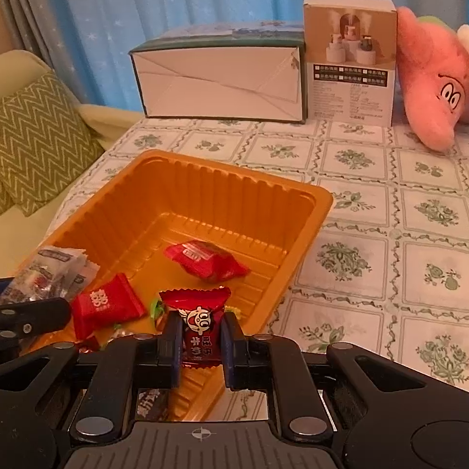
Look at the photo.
Q1. Would shifting the red candy located at (200, 309) a little to the left in the picture bring it closer to the red crinkled snack wrapper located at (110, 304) there?
A1. yes

Q2. If I want to set a napkin beside the red candy located at (200, 309) on the side away from the red crinkled snack wrapper, which side of the red candy located at (200, 309) is that in the image, right or left?
A2. right

Q3. If I tell someone to run a cable straight from the camera to one object, which needs more cable, the red candy located at (200, 309) or the red crinkled snack wrapper?
A3. the red crinkled snack wrapper

Q4. If a torch held at the camera lights two identical objects, which ends up lit more weakly, the red candy located at (200, 309) or the red crinkled snack wrapper?
A4. the red crinkled snack wrapper

